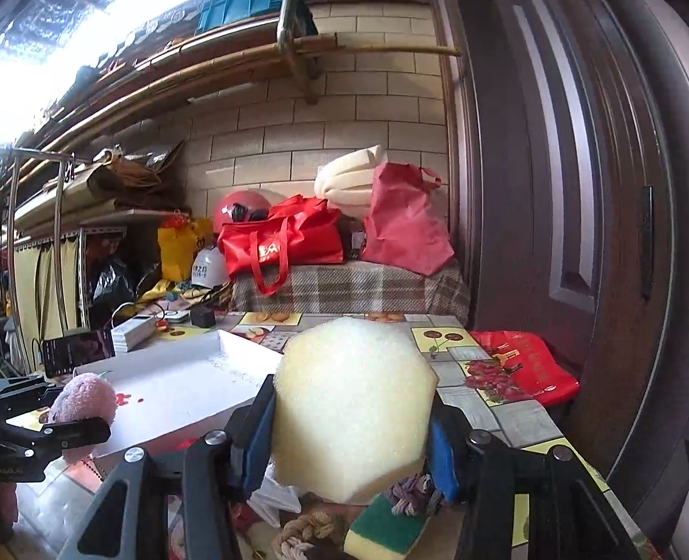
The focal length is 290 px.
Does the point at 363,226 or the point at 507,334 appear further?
the point at 363,226

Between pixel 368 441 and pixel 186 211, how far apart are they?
144.8 centimetres

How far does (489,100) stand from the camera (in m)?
0.731

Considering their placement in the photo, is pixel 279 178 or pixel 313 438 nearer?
pixel 313 438

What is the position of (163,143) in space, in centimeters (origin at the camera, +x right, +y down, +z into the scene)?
(-96.9, -76.1, 124.1)

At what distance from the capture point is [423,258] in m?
0.793

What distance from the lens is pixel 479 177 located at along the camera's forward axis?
79.7cm

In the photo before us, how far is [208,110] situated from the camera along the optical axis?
120.0 centimetres

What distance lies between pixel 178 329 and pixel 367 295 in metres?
0.540

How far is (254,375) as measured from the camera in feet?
1.421

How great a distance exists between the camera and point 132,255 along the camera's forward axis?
3.665 ft

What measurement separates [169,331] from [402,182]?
785 millimetres

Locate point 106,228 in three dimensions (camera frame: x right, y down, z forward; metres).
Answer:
(-1.100, -0.268, 1.016)

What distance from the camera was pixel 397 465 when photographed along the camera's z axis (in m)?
0.081

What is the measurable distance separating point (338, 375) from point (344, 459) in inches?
1.20

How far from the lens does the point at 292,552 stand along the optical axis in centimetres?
12.8

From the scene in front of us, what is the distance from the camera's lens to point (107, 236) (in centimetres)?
104.3

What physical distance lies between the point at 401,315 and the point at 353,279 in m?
0.206

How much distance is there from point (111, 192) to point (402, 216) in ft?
3.352

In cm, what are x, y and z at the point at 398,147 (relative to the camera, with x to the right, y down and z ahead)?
(22.4, -56.8, 114.9)

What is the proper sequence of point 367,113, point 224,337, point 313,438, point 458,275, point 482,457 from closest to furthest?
point 482,457 → point 313,438 → point 224,337 → point 458,275 → point 367,113

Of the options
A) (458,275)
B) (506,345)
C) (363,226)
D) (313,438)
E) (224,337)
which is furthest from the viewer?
(363,226)

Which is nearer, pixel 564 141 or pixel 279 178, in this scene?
pixel 564 141
